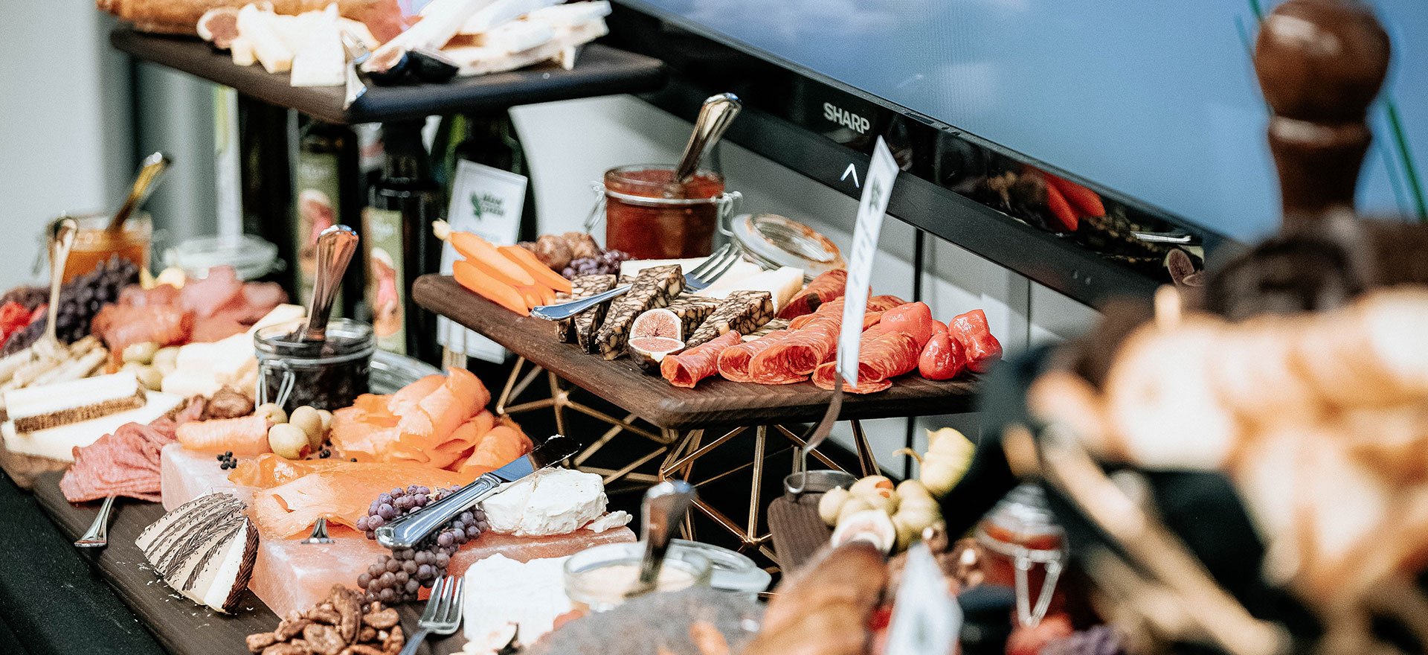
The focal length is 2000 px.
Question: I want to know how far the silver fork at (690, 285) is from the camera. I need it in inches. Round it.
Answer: I'd estimate 60 inches.

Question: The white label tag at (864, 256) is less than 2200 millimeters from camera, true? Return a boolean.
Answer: true

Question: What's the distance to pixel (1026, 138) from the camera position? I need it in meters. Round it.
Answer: That's 1.35 meters.

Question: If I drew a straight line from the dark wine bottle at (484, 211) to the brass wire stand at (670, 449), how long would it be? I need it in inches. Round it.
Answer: It's about 12 inches.

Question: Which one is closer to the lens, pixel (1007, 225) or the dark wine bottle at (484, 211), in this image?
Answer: The closer one is pixel (1007, 225).

